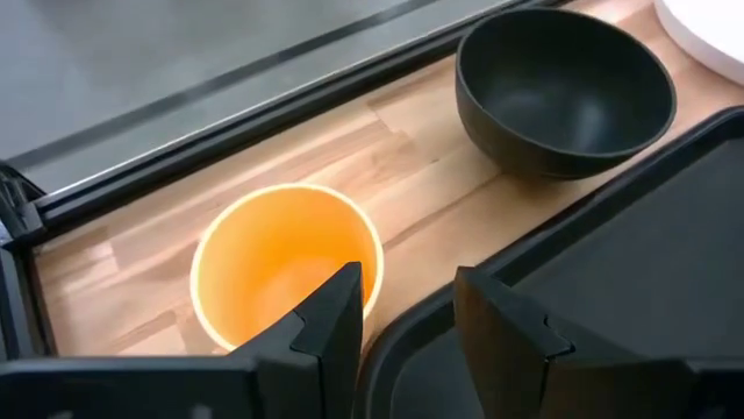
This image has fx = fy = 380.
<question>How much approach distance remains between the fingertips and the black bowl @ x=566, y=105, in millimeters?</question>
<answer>~250 millimeters</answer>
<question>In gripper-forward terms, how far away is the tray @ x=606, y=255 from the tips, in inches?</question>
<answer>~6.6 inches</answer>
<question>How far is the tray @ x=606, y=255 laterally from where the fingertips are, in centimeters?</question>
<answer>right: 17.0 centimeters</answer>
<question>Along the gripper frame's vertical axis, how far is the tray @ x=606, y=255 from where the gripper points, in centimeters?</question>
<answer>down: 7.6 centimeters</answer>
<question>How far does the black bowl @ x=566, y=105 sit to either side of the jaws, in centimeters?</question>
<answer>right: 16.0 centimeters</answer>
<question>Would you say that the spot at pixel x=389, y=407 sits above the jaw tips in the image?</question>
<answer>no</answer>
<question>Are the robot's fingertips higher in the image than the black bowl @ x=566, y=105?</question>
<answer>no</answer>
